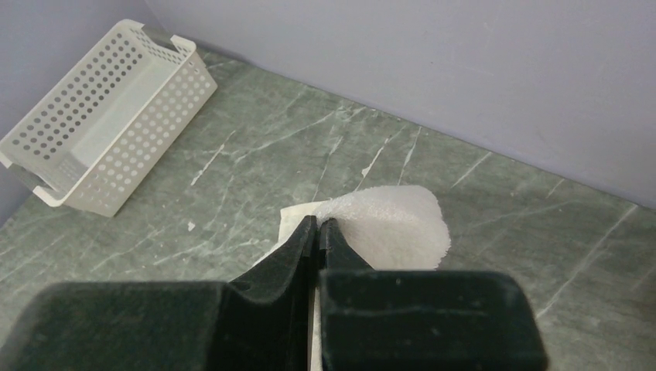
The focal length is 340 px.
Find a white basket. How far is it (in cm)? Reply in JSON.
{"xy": [90, 141], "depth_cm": 58.5}
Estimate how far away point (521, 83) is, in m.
0.307
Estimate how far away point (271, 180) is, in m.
0.463
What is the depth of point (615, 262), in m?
0.327
